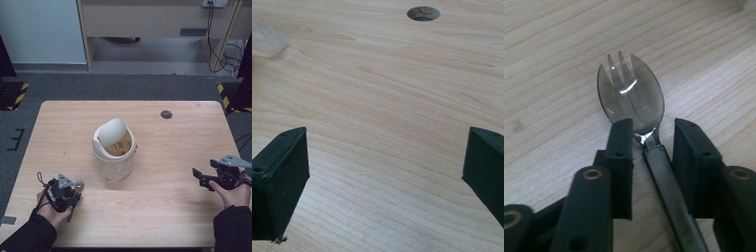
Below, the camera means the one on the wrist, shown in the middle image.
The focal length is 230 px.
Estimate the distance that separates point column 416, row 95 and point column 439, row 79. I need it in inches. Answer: around 1.4 inches
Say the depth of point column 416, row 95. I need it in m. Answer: around 0.237 meters
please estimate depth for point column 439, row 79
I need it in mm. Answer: around 251 millimeters
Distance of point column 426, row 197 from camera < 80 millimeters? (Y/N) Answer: N
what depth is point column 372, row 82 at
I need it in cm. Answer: around 25.3 centimeters
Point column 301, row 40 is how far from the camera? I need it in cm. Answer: around 31.8 centimeters
